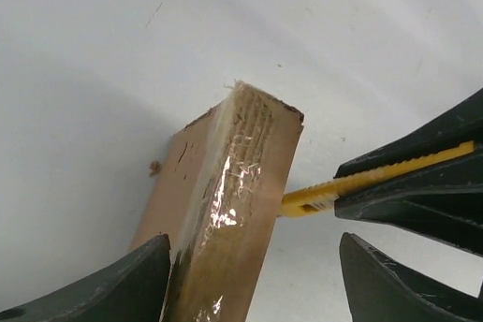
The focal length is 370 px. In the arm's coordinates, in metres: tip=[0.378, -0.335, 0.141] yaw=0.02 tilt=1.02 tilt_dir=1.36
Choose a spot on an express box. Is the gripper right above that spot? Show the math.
Express box: at (240, 178)
Going straight down, the gripper lands at: (256, 232)
Gap right in the picture ~ -0.008 m
Gap up in the picture ~ 0.021 m
Picture right, in the arm's axes = (cos(yaw), sin(yaw)) = (cos(0.02), sin(0.02)) = (1.000, 0.020)
Picture up, in the arm's axes = (-sin(yaw), cos(yaw)) = (-0.020, 1.000)
Move = gap right * picture right + gap up * picture up = -0.008 * (1.000, 0.020) + 0.021 * (-0.020, 1.000) = (-0.008, 0.021) m
Goal = tip + move = (0.378, -0.335) + (-0.008, 0.021) = (0.370, -0.314) m
Distance to move = sqrt((-0.008)**2 + 0.021**2) = 0.022 m
Lined up (within 0.02 m)? 0.022 >= 0.02, so no
